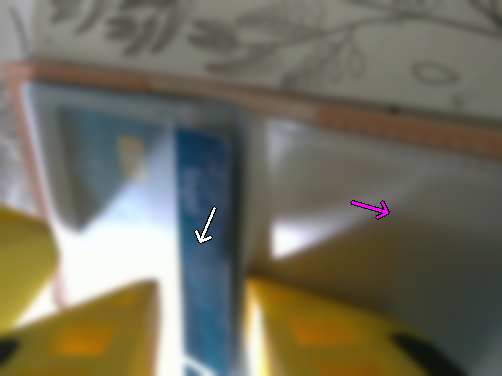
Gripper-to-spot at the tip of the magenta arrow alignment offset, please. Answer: That's 3.4 cm to the right and 3.2 cm up.
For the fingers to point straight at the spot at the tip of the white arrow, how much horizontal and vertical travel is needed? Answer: 0.0 cm to the left and 1.3 cm up should do it.
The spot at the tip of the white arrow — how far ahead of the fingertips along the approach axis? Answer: I'd say 0.5 cm.
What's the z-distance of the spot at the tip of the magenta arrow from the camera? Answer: Maybe 7.0 cm.
